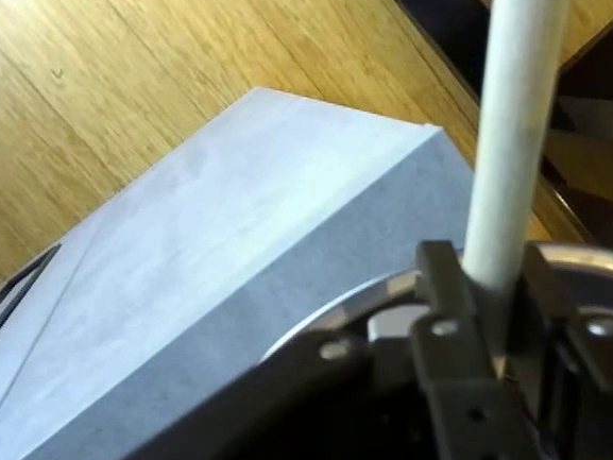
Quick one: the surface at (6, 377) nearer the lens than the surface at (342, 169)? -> No
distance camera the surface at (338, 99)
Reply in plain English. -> The camera sees the surface at (338, 99) at a depth of 1038mm.
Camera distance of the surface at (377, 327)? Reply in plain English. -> The picture puts the surface at (377, 327) at a depth of 186mm.
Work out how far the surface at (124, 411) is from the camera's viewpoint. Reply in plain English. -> By my estimate, the surface at (124, 411) is 265mm from the camera.
